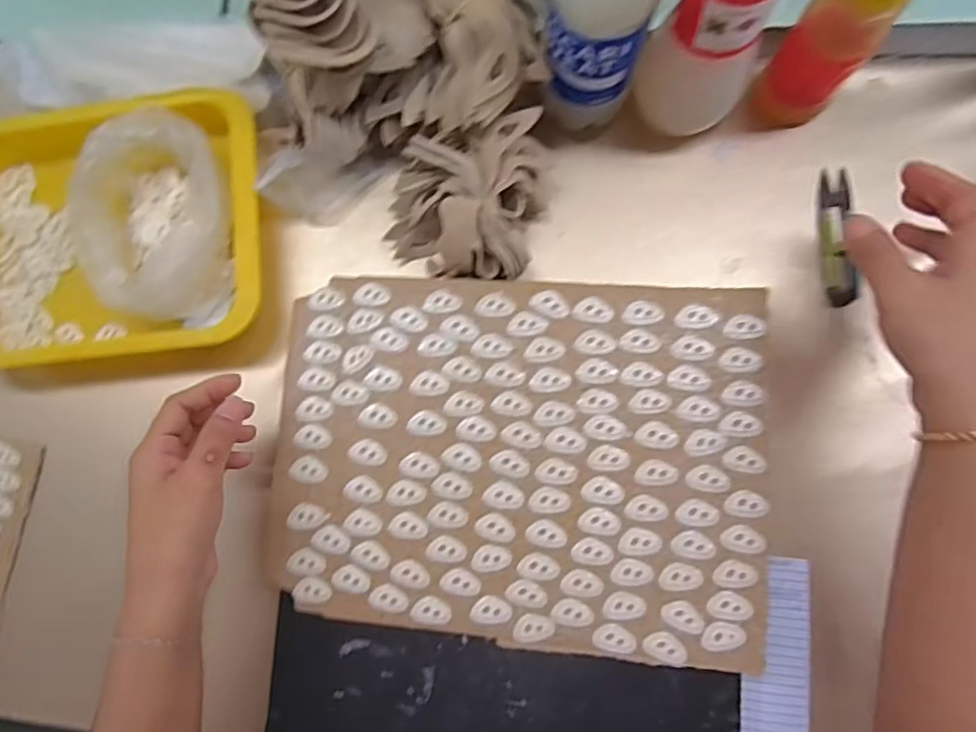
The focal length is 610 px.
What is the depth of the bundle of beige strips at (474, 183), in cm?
43.4
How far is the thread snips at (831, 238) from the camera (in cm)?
42.1
